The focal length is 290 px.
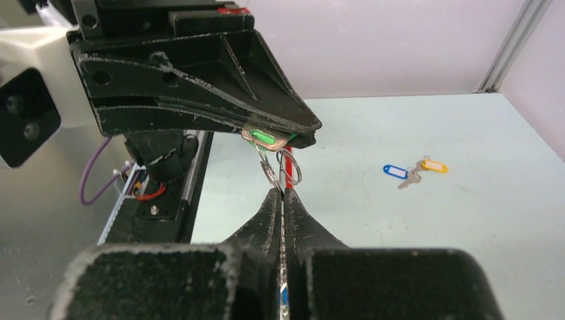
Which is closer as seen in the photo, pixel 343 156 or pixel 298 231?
pixel 298 231

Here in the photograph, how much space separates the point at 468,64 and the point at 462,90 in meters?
0.079

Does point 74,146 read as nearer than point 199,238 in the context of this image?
No

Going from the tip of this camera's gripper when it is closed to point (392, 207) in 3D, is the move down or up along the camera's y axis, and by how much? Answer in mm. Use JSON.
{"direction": "down", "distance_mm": 63}

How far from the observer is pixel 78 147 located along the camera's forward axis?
628 millimetres

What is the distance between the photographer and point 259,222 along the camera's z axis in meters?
0.096

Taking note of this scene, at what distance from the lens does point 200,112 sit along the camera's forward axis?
0.158 m

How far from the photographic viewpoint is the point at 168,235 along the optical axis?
0.468m

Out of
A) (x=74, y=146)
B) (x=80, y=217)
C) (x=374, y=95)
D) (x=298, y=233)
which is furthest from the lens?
(x=374, y=95)

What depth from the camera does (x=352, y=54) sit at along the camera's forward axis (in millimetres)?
700

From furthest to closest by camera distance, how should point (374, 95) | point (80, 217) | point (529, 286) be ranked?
point (374, 95)
point (80, 217)
point (529, 286)

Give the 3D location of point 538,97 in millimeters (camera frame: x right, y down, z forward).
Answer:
(544, -136, 609)

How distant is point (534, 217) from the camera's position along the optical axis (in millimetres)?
470

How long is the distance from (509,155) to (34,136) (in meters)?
0.711

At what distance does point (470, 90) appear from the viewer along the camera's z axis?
77.2cm

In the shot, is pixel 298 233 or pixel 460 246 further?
pixel 460 246

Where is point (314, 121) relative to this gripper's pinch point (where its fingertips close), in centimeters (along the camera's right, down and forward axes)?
(1.6, -3.8, 0.5)

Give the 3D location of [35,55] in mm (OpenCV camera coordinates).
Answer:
(-123, -52, 140)

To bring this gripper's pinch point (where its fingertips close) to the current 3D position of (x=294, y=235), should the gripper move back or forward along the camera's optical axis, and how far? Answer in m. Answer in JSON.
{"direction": "back", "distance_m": 0.065}

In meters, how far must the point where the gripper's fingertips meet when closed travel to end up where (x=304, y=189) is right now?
0.383

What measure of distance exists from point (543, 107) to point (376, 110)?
337mm

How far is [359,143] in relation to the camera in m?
0.603

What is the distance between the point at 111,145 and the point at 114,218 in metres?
0.204

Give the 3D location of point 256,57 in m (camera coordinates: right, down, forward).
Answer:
(-0.018, -0.065, 0.180)

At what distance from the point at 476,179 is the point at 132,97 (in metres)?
0.579

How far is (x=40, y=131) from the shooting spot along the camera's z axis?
153 mm
